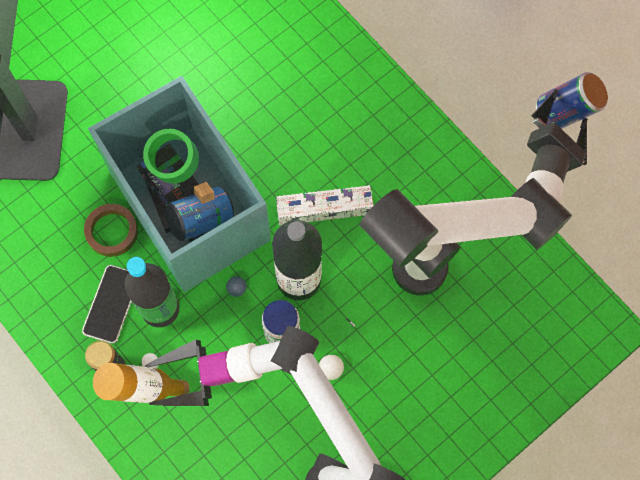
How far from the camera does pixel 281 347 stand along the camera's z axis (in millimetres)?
1734

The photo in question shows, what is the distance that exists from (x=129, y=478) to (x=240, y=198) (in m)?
0.58

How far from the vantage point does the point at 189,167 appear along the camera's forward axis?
6.559ft

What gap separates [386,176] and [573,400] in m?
0.57

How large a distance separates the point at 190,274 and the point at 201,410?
0.849 ft

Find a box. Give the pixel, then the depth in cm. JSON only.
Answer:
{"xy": [324, 204], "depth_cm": 213.2}

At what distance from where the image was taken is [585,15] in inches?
123.30

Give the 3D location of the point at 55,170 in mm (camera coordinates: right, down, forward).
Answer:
(-534, -140, 2183)

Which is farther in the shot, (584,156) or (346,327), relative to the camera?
(346,327)

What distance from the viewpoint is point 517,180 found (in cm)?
297.7

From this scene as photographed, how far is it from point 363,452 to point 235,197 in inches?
27.62

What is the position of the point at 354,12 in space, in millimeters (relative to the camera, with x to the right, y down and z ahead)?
(100, -659, 3131)

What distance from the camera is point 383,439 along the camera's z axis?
6.675 feet

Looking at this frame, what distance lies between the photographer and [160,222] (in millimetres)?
2158

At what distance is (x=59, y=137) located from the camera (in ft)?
7.23

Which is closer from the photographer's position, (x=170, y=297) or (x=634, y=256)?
(x=170, y=297)

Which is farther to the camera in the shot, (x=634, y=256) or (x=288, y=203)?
(x=634, y=256)

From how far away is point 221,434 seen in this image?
203.6cm
